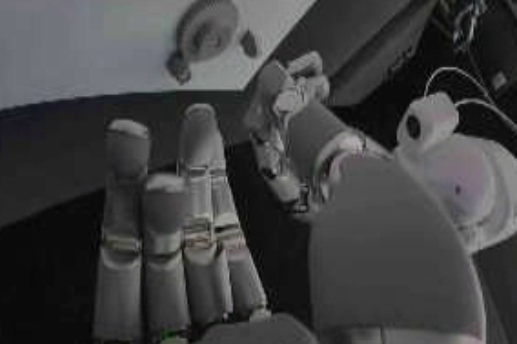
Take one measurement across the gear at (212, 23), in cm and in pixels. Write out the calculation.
Real size ≈ 5.8 cm
Opposite edges: (179, 49), (236, 6)
Size in pixels = sqrt((236 - 179)^2 + (49 - 6)^2) = 71 px
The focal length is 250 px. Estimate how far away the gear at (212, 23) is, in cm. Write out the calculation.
Distance from the camera = focal length * real size / size in pixels = 250 * 5.8 / 71 = 20.4 cm
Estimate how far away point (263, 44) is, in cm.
30.6
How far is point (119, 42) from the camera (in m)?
0.153
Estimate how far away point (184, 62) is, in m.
0.208
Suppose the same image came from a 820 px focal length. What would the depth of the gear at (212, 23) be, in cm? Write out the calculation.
Distance from the camera = focal length * real size / size in pixels = 820 * 5.8 / 71 = 67.0 cm
